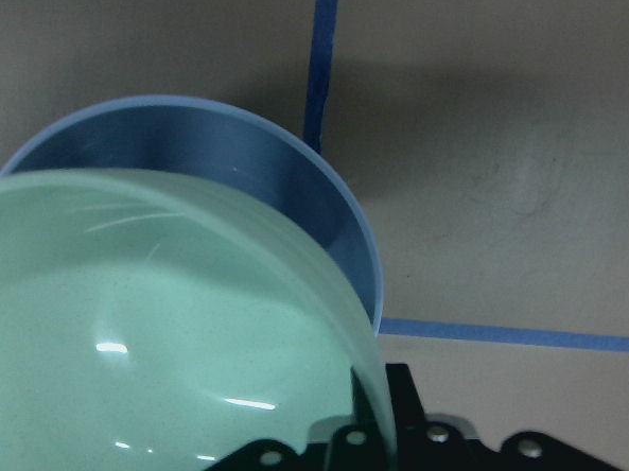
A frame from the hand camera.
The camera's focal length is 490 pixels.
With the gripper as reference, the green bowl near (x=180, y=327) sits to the left.
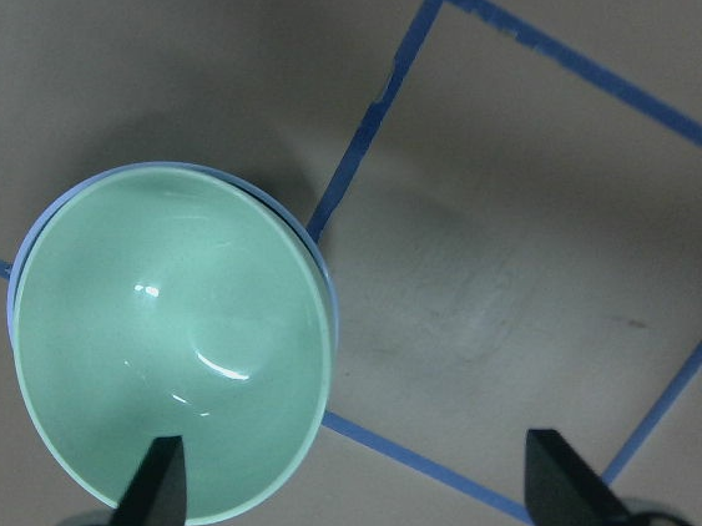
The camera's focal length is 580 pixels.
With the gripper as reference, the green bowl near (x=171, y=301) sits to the left.
